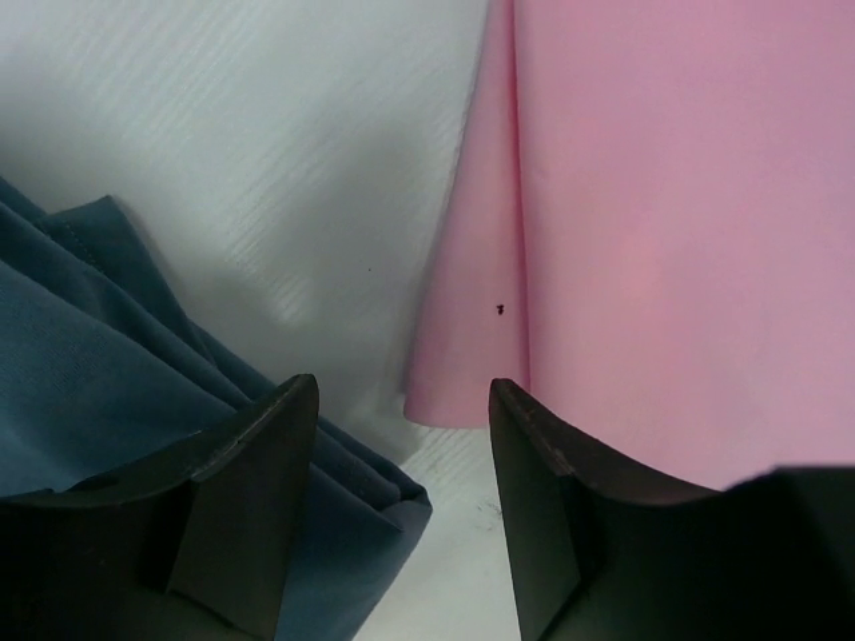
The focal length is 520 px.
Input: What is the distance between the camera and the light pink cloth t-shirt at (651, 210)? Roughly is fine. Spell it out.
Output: Eighteen centimetres
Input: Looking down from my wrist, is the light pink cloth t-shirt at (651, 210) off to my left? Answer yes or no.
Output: No
